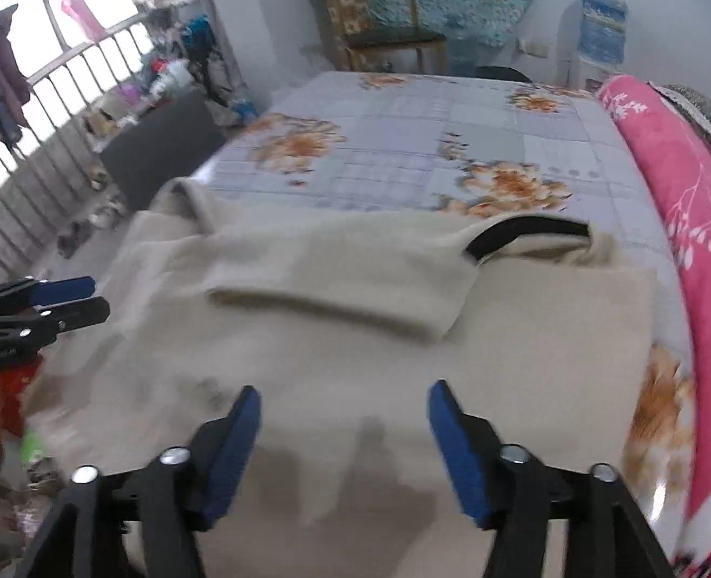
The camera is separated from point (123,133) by 105 centimeters.
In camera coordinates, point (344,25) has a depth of 134 centimeters.
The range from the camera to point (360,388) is 18 centimeters.
